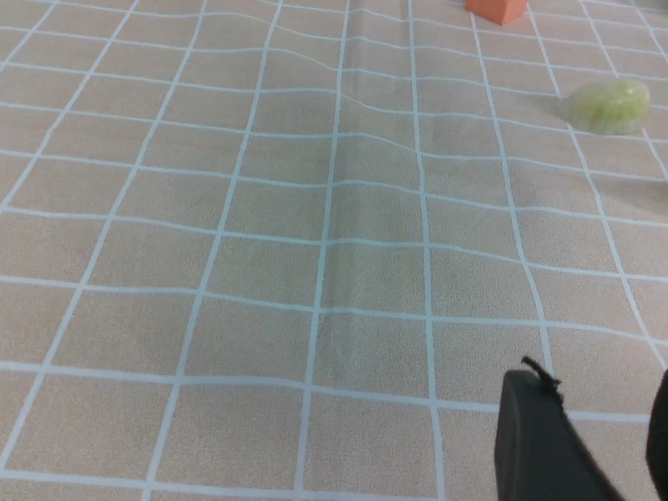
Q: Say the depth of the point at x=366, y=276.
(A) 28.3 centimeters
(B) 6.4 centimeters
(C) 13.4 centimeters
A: A
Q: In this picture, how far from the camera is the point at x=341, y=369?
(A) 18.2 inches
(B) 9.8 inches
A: B
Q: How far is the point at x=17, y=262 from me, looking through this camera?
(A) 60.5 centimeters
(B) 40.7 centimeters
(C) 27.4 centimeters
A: C
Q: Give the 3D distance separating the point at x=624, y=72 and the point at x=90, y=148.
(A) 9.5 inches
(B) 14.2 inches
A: B
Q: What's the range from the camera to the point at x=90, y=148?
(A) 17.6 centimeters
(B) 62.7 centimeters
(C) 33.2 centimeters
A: C
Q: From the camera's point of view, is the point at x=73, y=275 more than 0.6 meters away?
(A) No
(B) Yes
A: A
